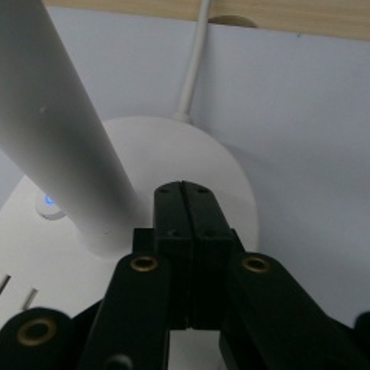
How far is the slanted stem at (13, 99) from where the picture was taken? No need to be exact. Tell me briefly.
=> About 54 mm.
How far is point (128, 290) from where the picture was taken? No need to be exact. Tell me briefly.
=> About 60 mm.
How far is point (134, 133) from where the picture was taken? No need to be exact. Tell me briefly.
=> About 140 mm.
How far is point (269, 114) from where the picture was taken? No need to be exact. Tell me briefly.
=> About 173 mm.
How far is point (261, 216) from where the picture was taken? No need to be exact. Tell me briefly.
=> About 148 mm.
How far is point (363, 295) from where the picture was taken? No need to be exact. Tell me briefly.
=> About 129 mm.
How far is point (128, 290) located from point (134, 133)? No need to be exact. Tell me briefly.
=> Approximately 91 mm.
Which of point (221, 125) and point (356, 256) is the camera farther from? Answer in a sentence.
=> Point (221, 125) lies farther out.
